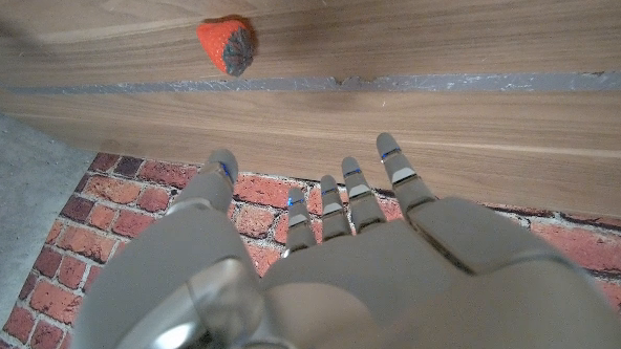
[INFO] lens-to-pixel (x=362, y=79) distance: 9 inches.
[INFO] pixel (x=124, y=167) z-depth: 26 inches.
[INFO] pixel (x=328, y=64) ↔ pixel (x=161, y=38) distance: 7 inches.
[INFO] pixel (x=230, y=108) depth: 13 inches.
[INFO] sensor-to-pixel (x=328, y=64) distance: 9 inches.
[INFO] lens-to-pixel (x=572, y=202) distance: 14 inches.
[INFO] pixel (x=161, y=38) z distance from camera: 10 inches.
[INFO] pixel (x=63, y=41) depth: 11 inches.
